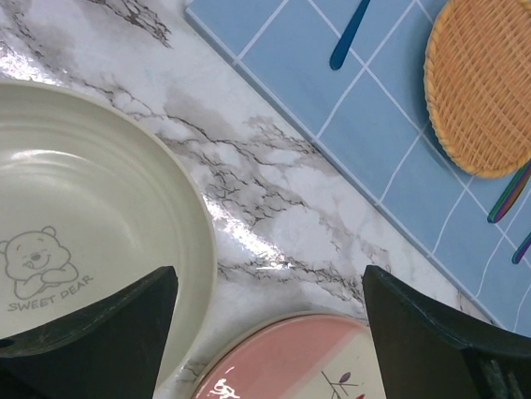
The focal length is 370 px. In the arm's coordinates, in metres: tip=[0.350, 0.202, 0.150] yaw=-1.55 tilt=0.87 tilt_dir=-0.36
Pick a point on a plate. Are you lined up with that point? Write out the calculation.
Plate: pixel (90, 205)
Where the gripper would land if lowered vertically: (215, 248)
Error right in the picture ≈ -0.071 m
Error up in the picture ≈ 0.027 m
Picture right, in the arm's axes = (cos(yaw), sin(yaw)) = (cos(-1.55), sin(-1.55)) = (0.021, -1.000)
Picture up, in the arm's axes = (-sin(yaw), cos(yaw)) = (1.000, 0.021)
Move = error right × picture right + error up × picture up = -0.071 × (0.021, -1.000) + 0.027 × (1.000, 0.021) = (0.026, 0.072) m
New position = tip + move = (0.350, 0.202) + (0.026, 0.072) = (0.376, 0.274) m
Length of the move = √(0.026² + 0.072²) = 0.077 m
Lined up (within 0.02 m)? 0.077 ≥ 0.02, so no
